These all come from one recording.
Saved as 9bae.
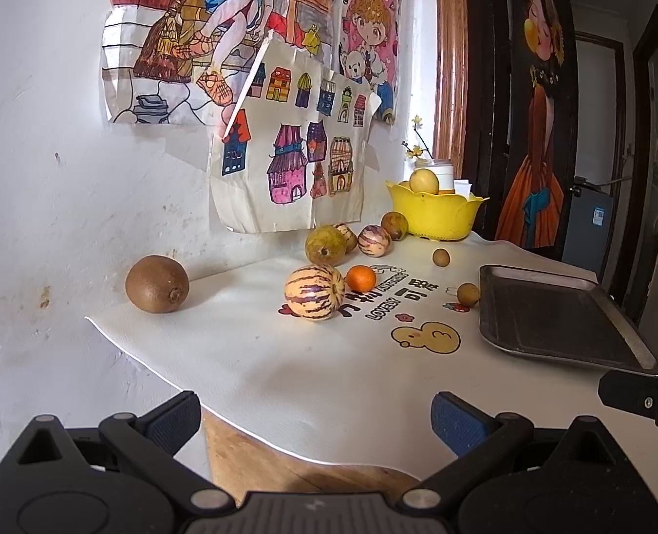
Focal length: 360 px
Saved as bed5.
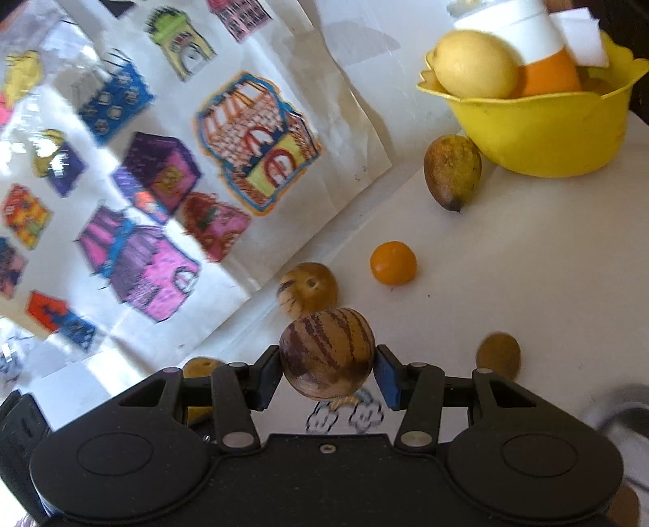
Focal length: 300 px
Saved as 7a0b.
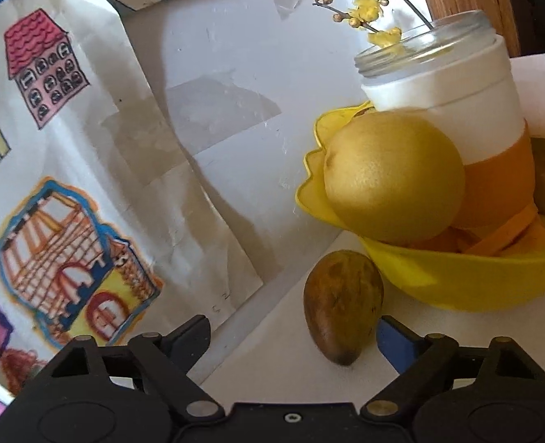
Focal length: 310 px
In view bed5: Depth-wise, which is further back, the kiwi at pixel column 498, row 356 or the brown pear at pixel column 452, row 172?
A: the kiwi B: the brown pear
B

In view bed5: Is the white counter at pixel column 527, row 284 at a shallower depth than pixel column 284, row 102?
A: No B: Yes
B

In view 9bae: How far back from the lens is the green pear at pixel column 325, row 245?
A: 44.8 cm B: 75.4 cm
A

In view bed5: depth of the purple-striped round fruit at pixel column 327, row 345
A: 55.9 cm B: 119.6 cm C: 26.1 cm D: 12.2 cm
D

